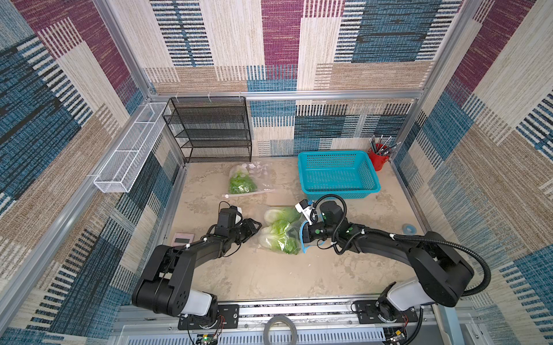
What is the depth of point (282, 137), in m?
1.170
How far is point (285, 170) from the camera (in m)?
1.170
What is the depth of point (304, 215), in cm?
77.4
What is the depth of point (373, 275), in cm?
83.7
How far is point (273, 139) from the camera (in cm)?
118.1
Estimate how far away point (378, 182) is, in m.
0.986
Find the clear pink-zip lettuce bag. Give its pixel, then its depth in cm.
(248, 177), 104.6 cm
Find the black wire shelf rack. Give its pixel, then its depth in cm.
(210, 129), 112.2 cm
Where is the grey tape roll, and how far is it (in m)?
(276, 319), 0.719 m
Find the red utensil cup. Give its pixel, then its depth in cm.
(379, 159), 109.6 cm
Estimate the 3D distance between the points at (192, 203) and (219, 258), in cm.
46.9
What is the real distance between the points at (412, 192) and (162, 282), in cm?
112.8
